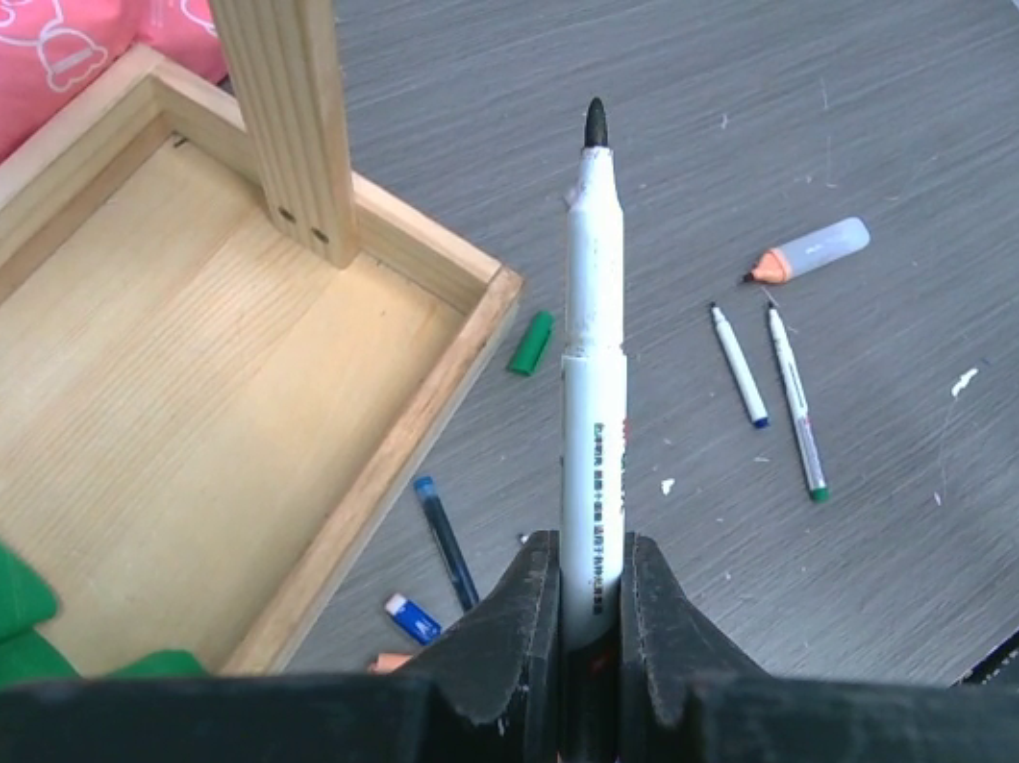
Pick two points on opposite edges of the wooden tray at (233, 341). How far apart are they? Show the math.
True span ≈ 25.7 cm
Edges: (50, 124), (352, 556)
Span in the image = √((352 - 50)² + (556 - 124)²) = 527 px
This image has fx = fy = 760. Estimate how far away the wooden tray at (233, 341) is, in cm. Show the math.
Distance from the camera = focal length × true span / span in the image = 760 × 25.7 / 527 = 37.1 cm
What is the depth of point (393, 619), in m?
0.382
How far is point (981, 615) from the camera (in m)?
0.472
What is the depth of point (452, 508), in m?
0.411
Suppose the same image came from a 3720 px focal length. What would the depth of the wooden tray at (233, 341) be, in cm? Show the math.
Distance from the camera = focal length × true span / span in the image = 3720 × 25.7 / 527 = 181.4 cm
